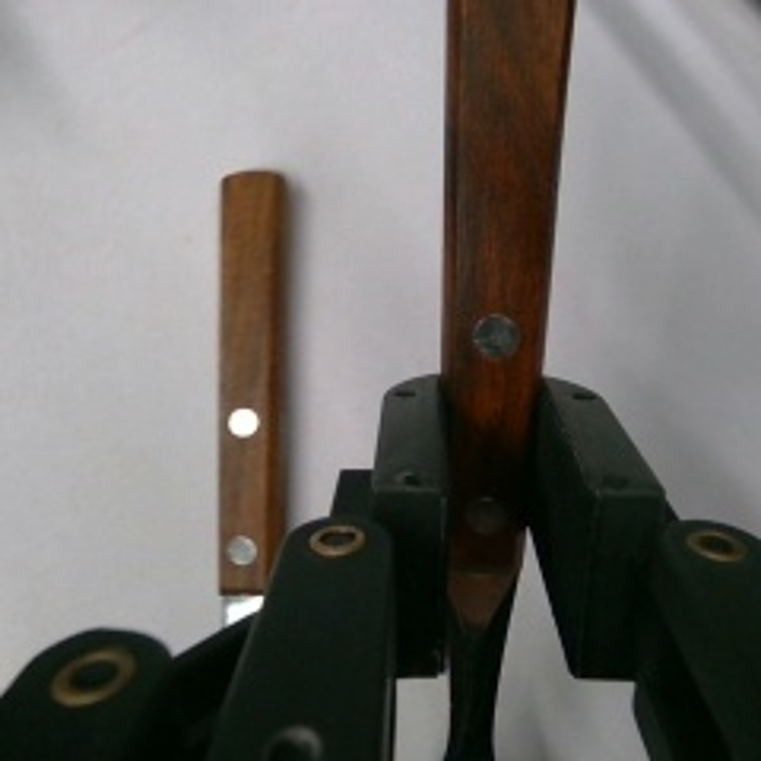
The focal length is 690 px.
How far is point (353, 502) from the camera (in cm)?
8.4
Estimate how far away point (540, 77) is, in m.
0.08
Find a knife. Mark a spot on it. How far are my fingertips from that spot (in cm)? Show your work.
Where the fingertips would meet: pixel (472, 433), depth ≈ 11.2 cm
Knife: pixel (252, 518), depth ≈ 14.6 cm
Forward = object depth - fingertip depth = 14.6 - 11.2 = 3.4 cm
Right of the fingertips ≈ -4.4 cm
Down from the fingertips ≈ 2.1 cm
Straight-line distance = √(forward² + right² + down²) = √(3.4² + (-4.4)² + 2.1²) = 5.9 cm
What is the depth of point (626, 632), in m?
0.08
